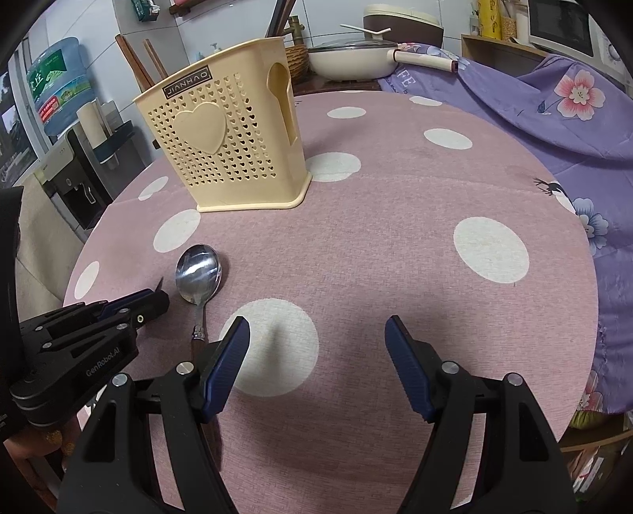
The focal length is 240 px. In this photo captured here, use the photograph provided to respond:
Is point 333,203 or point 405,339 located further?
point 333,203

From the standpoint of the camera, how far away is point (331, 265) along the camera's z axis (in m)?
0.178

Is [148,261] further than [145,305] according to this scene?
Yes

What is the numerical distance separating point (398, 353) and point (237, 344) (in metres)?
0.071

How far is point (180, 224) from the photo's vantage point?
0.256 metres

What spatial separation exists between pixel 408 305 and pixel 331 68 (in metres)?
0.694

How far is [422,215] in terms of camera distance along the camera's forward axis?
0.193m

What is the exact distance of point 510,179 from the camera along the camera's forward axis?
205 mm

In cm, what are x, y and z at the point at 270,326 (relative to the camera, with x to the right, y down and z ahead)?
(-3.1, 4.8, 15.5)

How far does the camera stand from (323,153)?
29.2 cm

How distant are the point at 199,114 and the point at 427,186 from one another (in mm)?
219

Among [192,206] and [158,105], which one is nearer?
[158,105]

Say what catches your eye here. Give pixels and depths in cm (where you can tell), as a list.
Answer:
- round table (396, 198): 21.3 cm
- purple floral cloth (554, 103)
- pan (348, 59): 50.2 cm

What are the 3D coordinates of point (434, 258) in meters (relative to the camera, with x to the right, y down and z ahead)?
(0.087, 0.003, 0.164)

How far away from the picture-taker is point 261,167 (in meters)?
0.199

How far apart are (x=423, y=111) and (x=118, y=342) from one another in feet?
1.642

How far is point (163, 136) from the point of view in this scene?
0.179 m

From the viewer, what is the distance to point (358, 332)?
0.466ft
